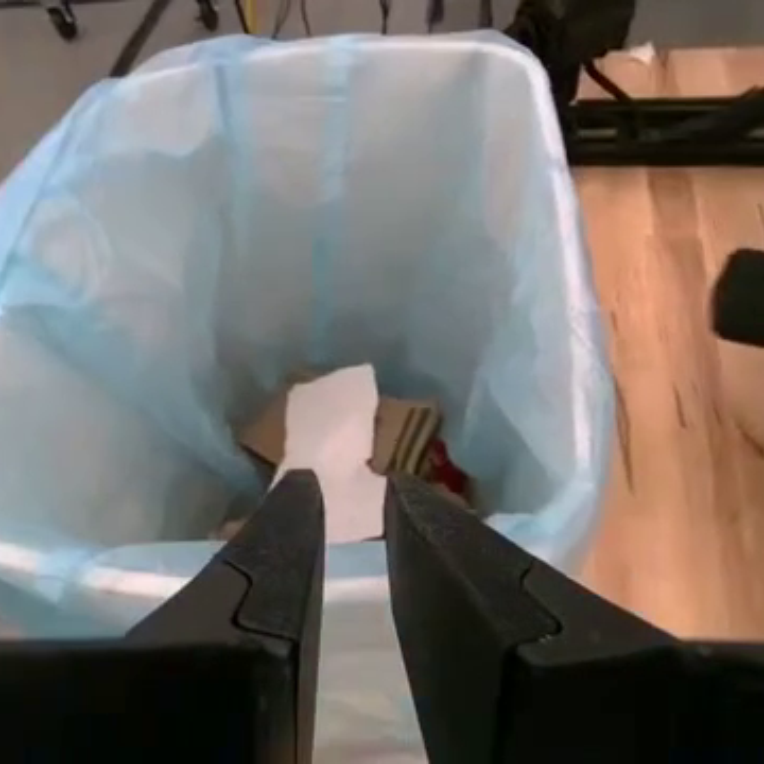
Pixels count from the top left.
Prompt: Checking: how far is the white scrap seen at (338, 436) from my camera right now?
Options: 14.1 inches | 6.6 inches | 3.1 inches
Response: 14.1 inches

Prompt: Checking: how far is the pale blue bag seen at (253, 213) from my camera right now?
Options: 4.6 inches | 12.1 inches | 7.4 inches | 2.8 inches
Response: 12.1 inches

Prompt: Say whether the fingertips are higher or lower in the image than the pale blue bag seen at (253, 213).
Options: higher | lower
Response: lower

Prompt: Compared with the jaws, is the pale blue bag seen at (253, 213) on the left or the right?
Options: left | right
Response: left

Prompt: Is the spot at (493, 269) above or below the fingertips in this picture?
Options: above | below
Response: above

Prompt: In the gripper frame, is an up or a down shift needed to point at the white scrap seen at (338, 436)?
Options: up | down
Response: down

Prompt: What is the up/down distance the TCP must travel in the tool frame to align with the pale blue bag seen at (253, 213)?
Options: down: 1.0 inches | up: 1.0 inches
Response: up: 1.0 inches

